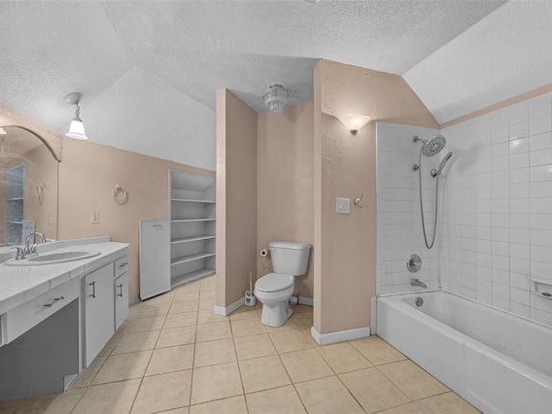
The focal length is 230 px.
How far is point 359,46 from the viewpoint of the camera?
1674 millimetres

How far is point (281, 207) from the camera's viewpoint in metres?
2.73

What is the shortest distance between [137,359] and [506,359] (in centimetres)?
228

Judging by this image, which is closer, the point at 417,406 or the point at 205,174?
the point at 417,406

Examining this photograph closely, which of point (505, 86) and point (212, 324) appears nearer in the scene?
point (505, 86)

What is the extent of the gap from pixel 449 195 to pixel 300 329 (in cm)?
183

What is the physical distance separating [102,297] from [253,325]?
122 centimetres

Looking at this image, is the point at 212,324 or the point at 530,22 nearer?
the point at 530,22

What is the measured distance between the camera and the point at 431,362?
4.80 feet

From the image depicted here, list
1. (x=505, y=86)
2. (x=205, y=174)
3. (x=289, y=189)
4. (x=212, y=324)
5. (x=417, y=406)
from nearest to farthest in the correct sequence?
(x=417, y=406) < (x=505, y=86) < (x=212, y=324) < (x=289, y=189) < (x=205, y=174)

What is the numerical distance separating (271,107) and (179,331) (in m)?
2.31

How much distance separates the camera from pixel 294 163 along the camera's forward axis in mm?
2663

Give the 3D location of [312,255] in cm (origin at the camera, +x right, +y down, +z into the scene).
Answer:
(42, 54, 256)

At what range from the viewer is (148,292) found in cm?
281

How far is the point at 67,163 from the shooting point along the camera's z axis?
2.20 m

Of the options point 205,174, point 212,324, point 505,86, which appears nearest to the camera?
point 505,86

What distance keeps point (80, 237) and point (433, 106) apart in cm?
356

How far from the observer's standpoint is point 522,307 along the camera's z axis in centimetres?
154

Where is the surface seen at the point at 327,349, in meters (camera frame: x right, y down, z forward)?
(0.40, 1.11, 1.77)

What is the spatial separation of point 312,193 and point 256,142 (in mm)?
954

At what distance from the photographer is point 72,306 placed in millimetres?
1468

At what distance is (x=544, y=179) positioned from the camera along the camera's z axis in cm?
145

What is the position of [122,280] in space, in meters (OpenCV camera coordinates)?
(-1.33, 0.64, 2.07)
